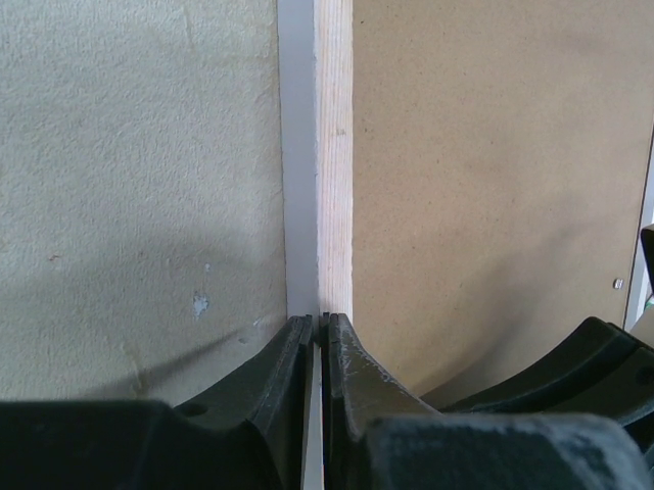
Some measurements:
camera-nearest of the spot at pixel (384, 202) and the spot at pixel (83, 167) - the spot at pixel (83, 167)
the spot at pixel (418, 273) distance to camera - 0.200 m
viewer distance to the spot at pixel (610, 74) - 0.290 m
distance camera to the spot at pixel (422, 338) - 0.209 m
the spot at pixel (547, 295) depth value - 0.284 m
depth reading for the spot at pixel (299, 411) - 0.109 m
